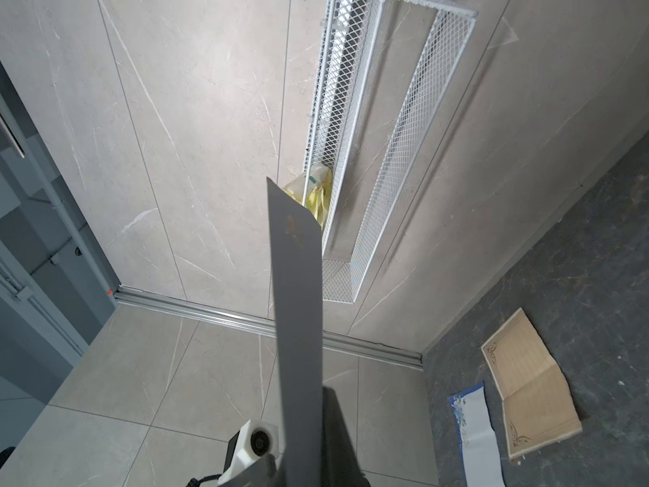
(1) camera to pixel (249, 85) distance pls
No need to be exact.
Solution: about 407 mm
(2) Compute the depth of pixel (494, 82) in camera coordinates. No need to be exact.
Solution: about 367 mm
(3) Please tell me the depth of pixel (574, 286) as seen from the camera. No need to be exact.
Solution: about 397 mm
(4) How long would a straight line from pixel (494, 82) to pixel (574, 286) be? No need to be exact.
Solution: about 294 mm
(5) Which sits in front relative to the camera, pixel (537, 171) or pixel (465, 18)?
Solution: pixel (465, 18)
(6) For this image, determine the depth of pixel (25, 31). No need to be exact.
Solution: about 403 mm
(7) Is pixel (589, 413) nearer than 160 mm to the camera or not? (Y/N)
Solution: N
